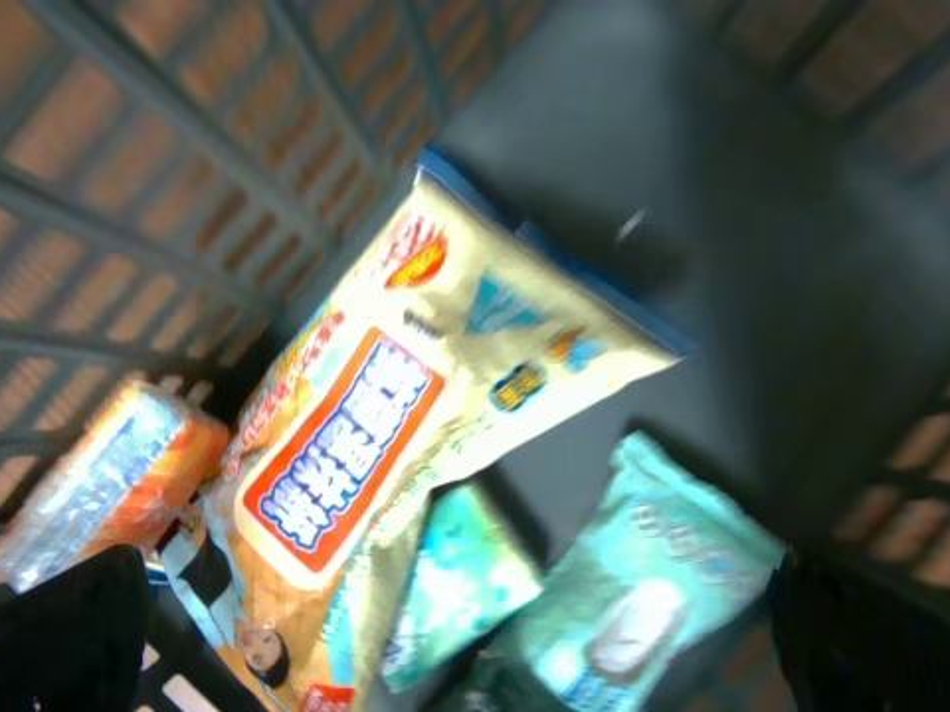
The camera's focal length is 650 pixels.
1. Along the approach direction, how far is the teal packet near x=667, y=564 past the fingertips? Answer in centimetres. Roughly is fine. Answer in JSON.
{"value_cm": 11}
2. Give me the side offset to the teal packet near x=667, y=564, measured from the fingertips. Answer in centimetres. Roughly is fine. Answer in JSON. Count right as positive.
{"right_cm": 8}
